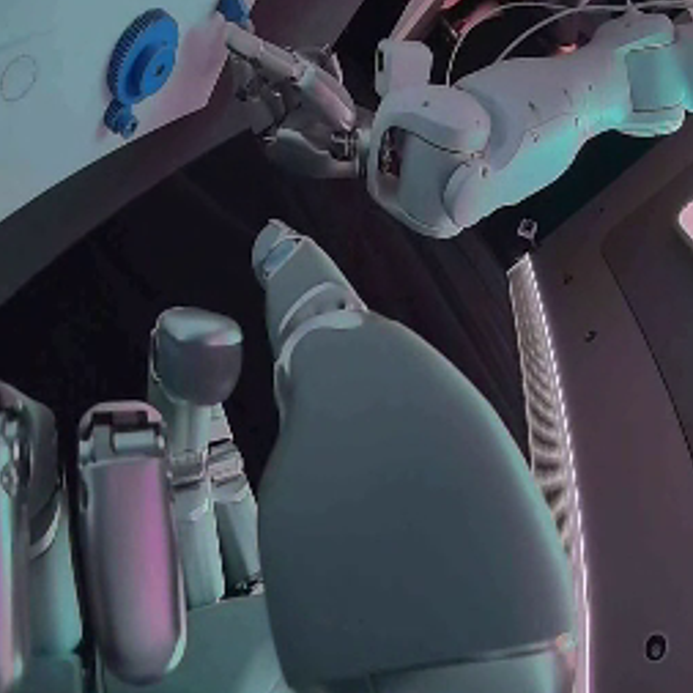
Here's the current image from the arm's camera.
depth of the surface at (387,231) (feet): 5
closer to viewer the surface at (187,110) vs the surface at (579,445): surface at (187,110)
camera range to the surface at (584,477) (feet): 4
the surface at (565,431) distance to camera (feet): 5
